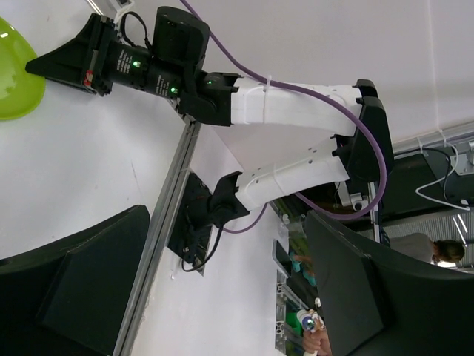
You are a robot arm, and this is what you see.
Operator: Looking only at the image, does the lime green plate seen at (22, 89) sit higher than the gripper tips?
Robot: Yes.
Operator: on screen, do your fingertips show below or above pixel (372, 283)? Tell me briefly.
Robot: The fingertips appear above pixel (372, 283) in the photo.
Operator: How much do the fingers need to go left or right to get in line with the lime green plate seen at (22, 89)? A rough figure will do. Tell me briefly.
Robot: 11 inches to the left, roughly.
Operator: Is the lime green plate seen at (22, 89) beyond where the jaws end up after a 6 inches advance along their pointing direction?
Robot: yes
